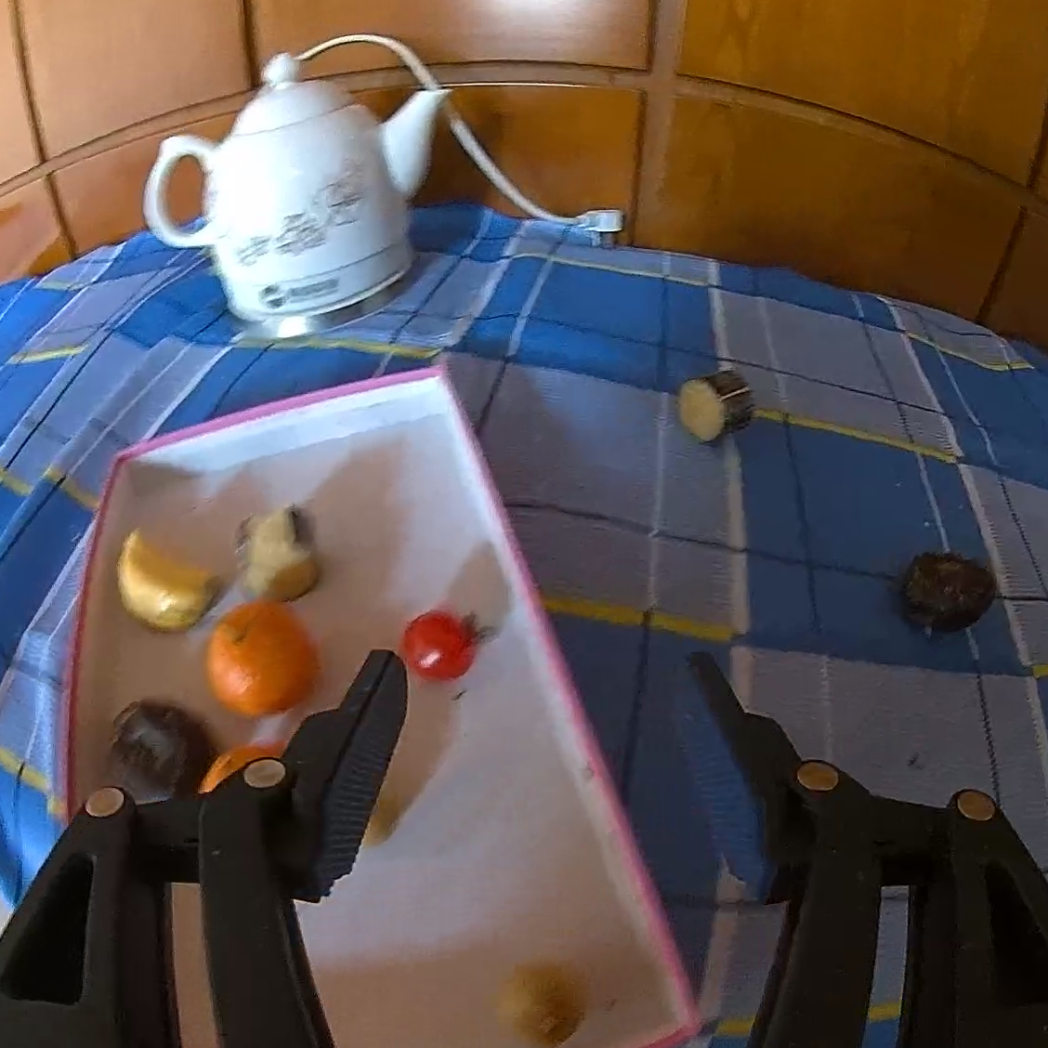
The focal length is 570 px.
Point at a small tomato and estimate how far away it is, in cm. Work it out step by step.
Pixel: (438, 645)
Endpoints: (402, 633), (475, 657)
Size in pixels = sqrt((475 - 402)**2 + (657 - 633)**2) = 77 px
Real size ~ 2.7 cm
Depth = focal length * real size / size in pixels = 570 * 2.7 / 77 = 20.0 cm
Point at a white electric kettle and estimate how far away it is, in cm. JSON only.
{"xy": [307, 213], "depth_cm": 30.6}
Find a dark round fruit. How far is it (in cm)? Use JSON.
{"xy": [948, 589], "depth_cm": 21.1}
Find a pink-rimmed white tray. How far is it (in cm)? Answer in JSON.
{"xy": [489, 792], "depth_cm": 17.7}
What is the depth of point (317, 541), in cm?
24.5
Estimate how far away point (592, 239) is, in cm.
47.0
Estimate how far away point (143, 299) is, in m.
0.387
